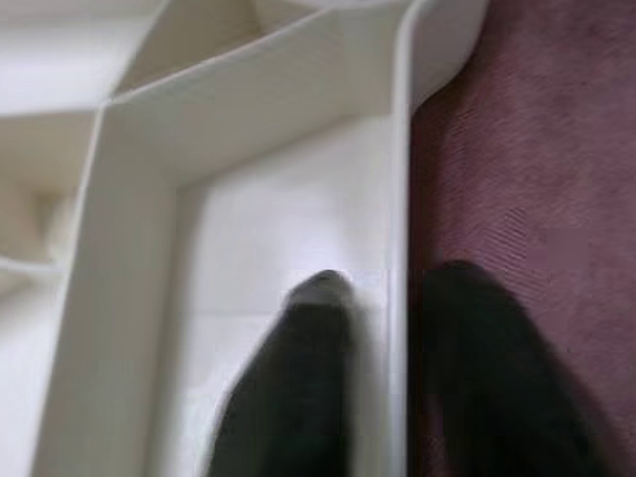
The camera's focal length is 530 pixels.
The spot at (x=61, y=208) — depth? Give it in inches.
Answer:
5 in
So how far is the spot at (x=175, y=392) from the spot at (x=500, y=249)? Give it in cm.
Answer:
8 cm
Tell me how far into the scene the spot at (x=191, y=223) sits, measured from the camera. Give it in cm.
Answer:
13 cm
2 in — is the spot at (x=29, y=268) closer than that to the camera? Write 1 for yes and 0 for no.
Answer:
0
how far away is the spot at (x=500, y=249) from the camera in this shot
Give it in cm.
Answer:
11 cm
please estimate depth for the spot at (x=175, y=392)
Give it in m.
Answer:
0.12 m
